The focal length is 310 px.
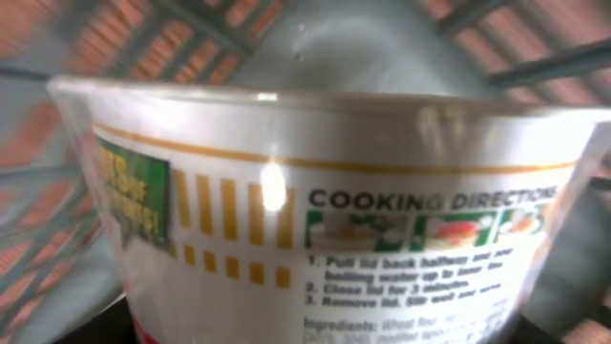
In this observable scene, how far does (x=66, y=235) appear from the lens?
14.9 centimetres

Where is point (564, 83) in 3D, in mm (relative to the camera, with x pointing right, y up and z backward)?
(98, 34, -116)

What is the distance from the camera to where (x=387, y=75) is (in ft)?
0.550

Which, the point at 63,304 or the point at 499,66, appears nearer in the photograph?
the point at 499,66

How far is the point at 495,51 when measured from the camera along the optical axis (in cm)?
13.2

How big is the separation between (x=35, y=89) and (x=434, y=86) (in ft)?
0.545

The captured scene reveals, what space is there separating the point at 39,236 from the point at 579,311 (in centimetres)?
27.5

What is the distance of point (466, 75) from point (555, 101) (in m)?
0.043

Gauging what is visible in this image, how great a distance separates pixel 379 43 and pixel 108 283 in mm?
225

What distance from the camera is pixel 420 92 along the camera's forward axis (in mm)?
169

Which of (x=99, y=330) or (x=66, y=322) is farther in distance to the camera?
(x=66, y=322)

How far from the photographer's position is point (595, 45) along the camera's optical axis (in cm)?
9.4

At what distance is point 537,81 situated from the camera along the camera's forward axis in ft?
0.416

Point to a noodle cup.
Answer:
[334,210]

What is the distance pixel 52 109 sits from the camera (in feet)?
0.275

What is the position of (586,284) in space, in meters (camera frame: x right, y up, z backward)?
(0.158, -0.062, -0.173)

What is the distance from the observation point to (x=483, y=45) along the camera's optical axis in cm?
13.5

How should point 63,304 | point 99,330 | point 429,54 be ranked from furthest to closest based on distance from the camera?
1. point 63,304
2. point 429,54
3. point 99,330
